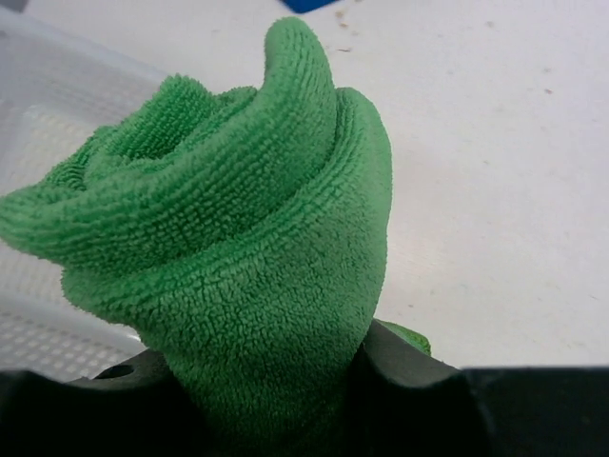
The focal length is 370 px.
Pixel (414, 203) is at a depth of 418 millimeters.
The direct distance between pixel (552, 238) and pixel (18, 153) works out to 591 millimeters.
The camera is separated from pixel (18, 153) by 363 millimeters.
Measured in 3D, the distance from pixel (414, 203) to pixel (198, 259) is 380 millimeters.
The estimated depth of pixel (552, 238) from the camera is 441 millimeters.
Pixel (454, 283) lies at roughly 419 millimeters from the camera.
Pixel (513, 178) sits 439 millimeters from the camera.
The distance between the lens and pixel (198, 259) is 66 millimeters.
